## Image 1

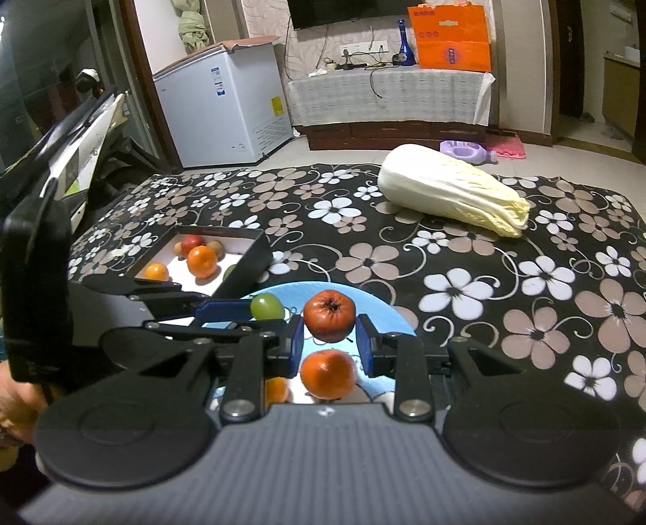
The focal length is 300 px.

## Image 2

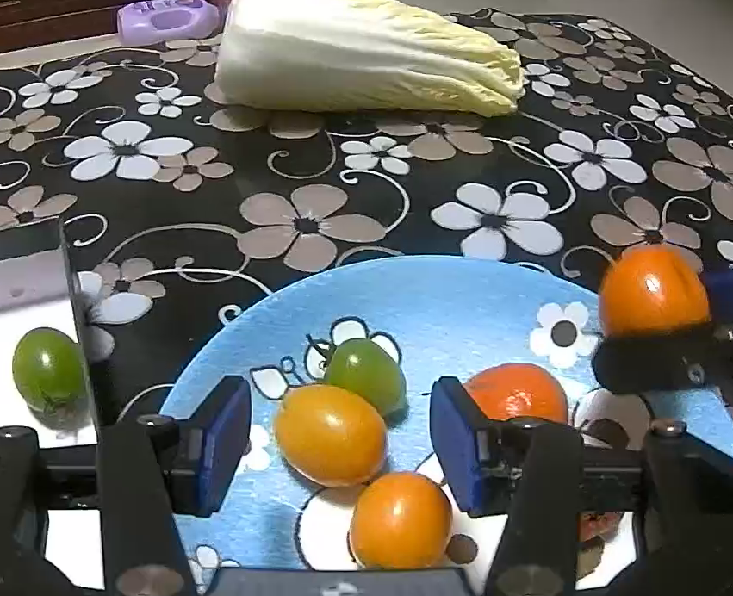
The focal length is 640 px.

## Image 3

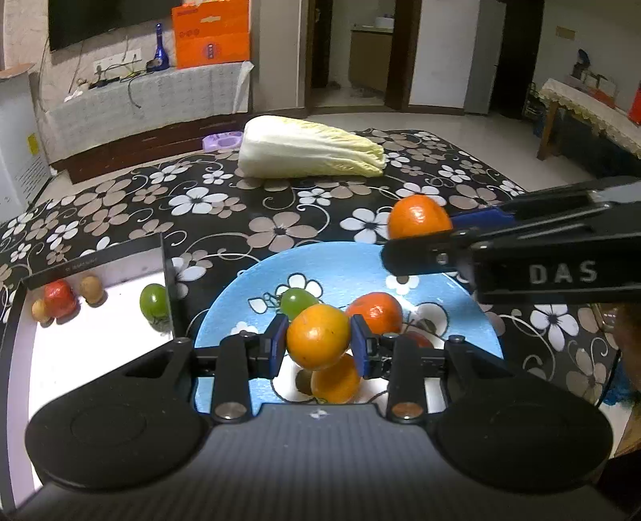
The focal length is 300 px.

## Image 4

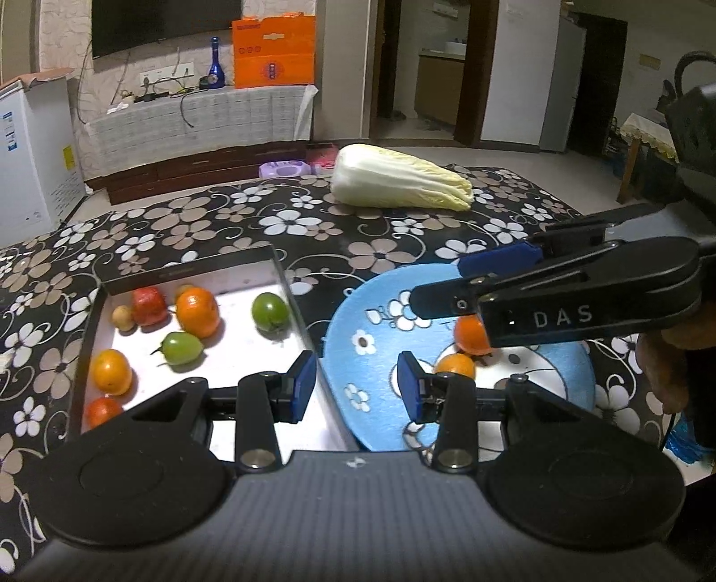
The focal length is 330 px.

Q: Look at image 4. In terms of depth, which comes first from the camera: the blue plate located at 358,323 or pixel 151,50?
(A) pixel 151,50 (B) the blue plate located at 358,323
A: (B)
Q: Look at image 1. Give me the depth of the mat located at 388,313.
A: 0.2 m.
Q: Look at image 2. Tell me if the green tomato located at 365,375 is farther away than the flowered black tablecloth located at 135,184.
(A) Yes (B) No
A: (B)
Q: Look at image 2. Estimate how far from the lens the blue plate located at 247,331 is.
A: 0.2 m.
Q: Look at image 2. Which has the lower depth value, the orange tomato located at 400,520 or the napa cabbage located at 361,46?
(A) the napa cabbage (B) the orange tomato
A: (B)
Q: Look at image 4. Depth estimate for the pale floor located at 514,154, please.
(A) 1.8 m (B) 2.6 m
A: (B)
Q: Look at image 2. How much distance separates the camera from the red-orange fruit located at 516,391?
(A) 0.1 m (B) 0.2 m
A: (B)
